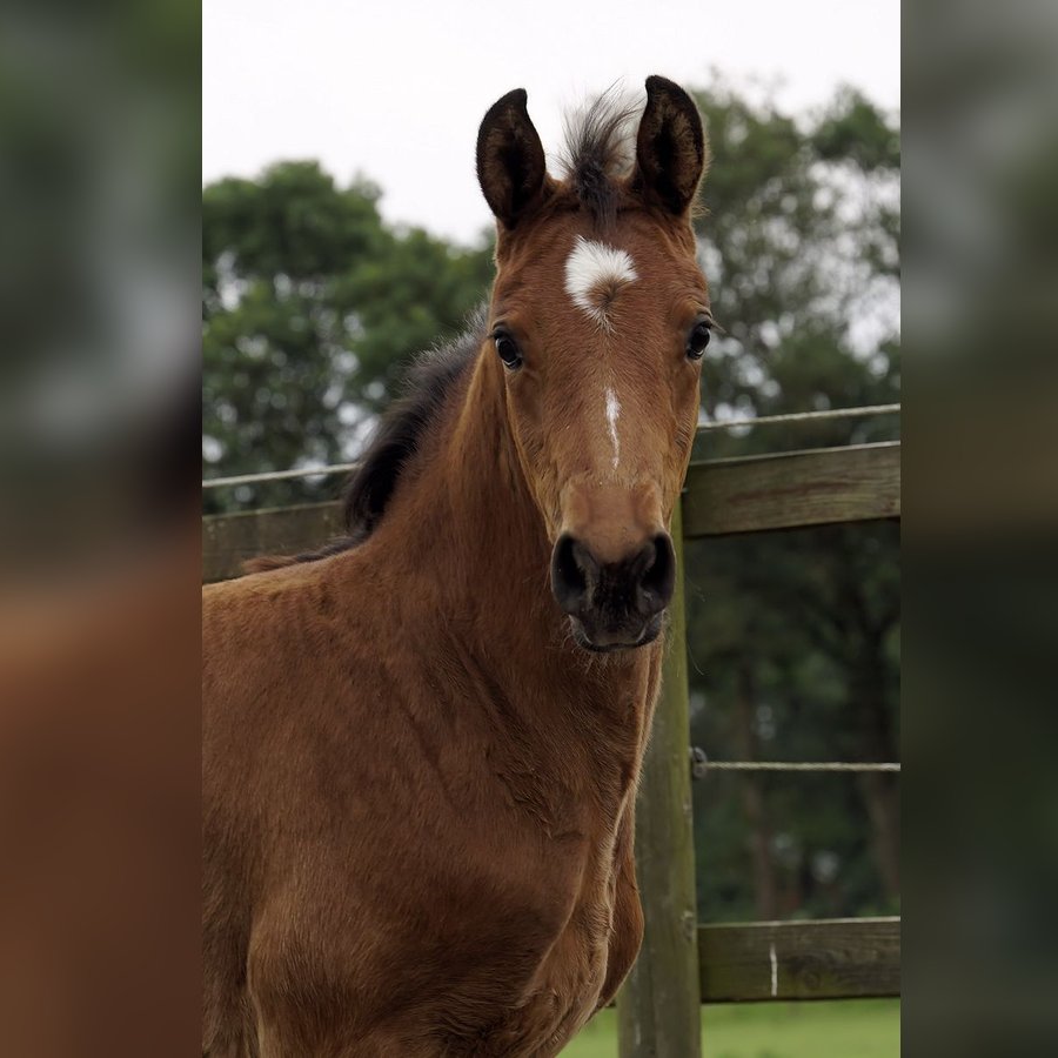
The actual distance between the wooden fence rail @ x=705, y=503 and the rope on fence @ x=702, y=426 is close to 1.0 feet.
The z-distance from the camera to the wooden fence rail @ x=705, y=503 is 9.4 feet.
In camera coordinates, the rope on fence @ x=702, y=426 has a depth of 8.5 feet.
